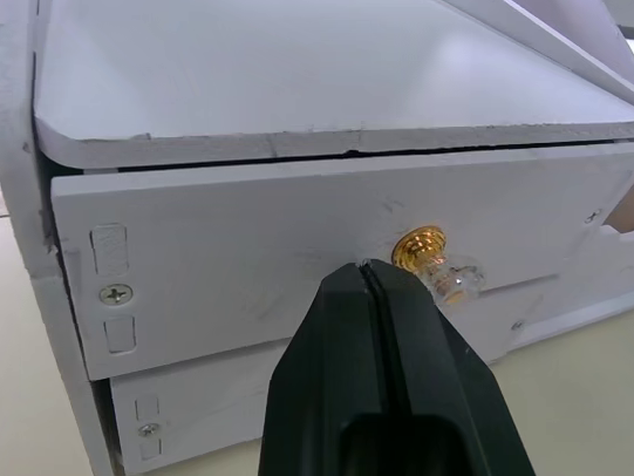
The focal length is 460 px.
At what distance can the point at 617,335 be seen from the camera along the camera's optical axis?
230 mm

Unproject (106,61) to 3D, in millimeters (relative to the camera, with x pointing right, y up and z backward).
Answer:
(-41, 34, -89)

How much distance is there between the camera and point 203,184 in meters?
0.07

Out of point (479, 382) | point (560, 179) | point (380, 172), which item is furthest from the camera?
point (560, 179)

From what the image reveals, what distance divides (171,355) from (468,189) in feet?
0.24

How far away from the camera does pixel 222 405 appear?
0.408ft

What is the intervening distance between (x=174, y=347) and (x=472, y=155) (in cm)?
7.6

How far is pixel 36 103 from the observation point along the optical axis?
0.233 ft

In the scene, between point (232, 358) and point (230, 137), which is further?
point (232, 358)

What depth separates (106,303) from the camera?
85 mm

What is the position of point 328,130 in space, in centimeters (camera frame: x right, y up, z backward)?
(0.2, 1.9, -8.3)

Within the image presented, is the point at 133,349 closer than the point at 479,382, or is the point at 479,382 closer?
the point at 479,382

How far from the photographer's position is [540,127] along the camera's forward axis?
10.5cm

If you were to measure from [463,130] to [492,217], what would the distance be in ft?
0.09

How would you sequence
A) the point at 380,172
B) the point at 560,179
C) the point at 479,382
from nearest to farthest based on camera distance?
the point at 479,382
the point at 380,172
the point at 560,179

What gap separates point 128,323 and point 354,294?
1.74 inches

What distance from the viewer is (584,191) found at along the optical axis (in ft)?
0.41

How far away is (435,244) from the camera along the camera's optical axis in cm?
10.5

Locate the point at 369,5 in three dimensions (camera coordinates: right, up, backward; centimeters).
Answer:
(1.9, 8.2, -16.0)

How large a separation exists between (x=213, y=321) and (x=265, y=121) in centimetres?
4.3

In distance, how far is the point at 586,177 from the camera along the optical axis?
122 millimetres

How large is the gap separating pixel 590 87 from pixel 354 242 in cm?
9.7

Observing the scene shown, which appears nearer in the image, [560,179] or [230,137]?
[230,137]
